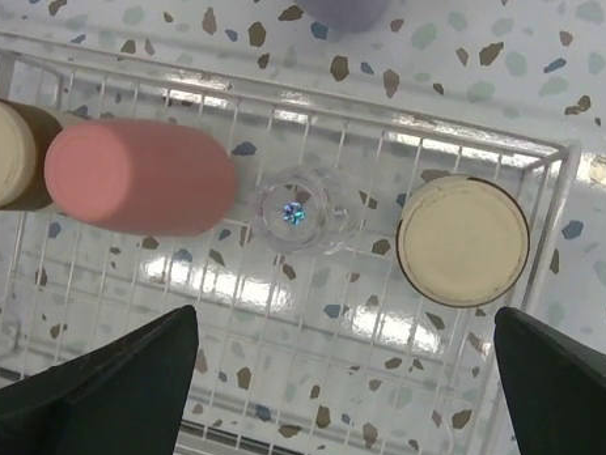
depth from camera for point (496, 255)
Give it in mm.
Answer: Approx. 248 millimetres.
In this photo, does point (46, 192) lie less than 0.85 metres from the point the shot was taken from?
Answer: Yes.
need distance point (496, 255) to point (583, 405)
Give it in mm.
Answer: Approx. 170 millimetres.
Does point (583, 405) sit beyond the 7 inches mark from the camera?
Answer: No.
